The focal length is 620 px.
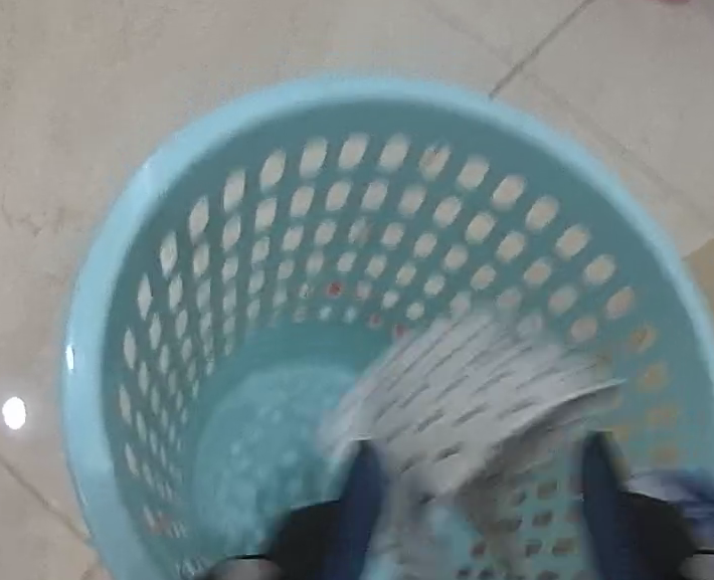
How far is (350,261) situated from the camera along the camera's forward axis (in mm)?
367

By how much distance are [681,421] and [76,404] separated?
0.253 m

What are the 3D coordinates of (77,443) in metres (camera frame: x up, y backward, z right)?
(-0.045, -0.170, -0.086)

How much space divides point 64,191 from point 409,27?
0.518m

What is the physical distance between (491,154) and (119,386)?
201 millimetres

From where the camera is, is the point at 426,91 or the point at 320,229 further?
the point at 320,229

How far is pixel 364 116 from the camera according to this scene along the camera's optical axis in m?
0.270

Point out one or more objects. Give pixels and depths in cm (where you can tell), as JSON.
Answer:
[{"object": "light blue perforated basket", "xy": [384, 241], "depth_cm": 35.5}, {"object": "blurred white striped wrapper", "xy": [475, 402]}]

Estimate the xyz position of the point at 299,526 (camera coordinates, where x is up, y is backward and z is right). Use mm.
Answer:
(-38, -96, -11)

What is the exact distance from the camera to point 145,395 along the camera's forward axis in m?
0.246

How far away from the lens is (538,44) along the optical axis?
0.898 metres

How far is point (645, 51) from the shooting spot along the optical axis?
1005 millimetres

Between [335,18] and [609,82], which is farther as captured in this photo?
[609,82]

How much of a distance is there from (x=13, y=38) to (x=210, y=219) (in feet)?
1.947

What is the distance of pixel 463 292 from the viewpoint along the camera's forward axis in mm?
372

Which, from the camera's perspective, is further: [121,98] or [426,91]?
[121,98]

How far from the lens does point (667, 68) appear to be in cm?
100.4

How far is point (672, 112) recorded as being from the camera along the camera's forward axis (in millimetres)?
940
